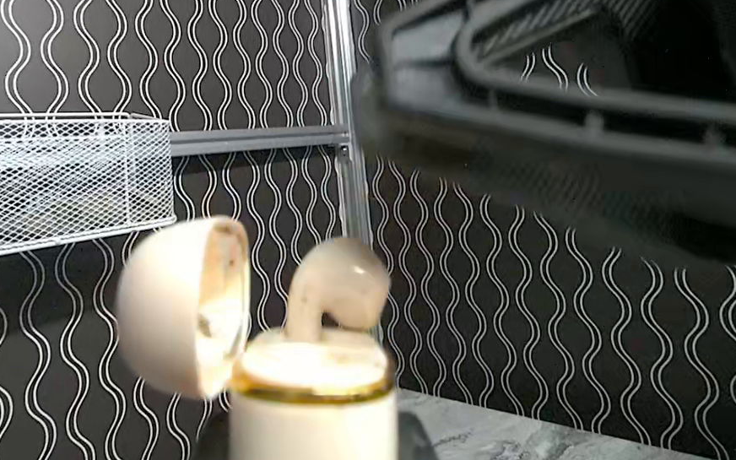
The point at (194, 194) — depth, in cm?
~78.5 centimetres

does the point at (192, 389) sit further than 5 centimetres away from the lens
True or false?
true

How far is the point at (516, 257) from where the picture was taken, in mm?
~867 millimetres

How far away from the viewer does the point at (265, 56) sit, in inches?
~34.8 inches

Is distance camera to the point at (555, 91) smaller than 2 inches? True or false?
false

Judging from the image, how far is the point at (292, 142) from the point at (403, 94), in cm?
~83.2 centimetres

